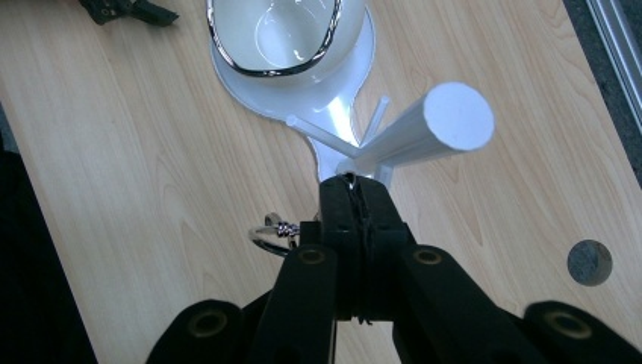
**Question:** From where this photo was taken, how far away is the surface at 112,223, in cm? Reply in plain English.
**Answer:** About 32.9 centimetres.

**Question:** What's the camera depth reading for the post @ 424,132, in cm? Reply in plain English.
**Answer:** 9.0 centimetres from the camera.

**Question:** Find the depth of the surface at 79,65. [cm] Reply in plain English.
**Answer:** About 33.2 centimetres.

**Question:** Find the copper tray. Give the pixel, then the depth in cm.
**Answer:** I can't find the copper tray in this picture.

